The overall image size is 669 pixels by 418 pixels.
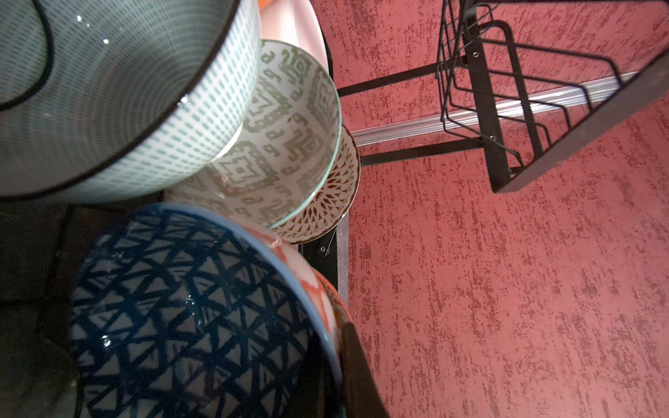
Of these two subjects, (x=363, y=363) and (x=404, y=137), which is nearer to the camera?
(x=363, y=363)

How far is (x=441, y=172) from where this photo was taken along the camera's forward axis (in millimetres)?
636

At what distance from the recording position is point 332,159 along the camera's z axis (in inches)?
4.85

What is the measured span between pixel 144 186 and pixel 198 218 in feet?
0.056

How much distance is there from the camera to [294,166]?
175mm

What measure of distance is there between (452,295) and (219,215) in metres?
0.582

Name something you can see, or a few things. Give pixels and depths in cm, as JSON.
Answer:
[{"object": "blue-patterned bowl", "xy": [188, 318], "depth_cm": 12.4}]

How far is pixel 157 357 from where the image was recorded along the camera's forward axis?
0.379 ft

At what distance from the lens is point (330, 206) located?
0.195 meters

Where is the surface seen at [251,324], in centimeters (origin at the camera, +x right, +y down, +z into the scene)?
(-4.3, 6.2, 12.9)

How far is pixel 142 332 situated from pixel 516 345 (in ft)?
2.012

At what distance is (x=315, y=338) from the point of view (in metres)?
0.083

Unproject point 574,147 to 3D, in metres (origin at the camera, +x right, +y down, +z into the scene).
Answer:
(0.139, -0.030, 0.134)

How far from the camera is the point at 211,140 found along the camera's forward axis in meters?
0.075

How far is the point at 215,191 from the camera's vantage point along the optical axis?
0.542 ft

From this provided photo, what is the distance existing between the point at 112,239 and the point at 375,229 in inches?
23.43

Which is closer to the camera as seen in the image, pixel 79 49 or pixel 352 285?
pixel 79 49

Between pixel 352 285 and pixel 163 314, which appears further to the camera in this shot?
pixel 352 285
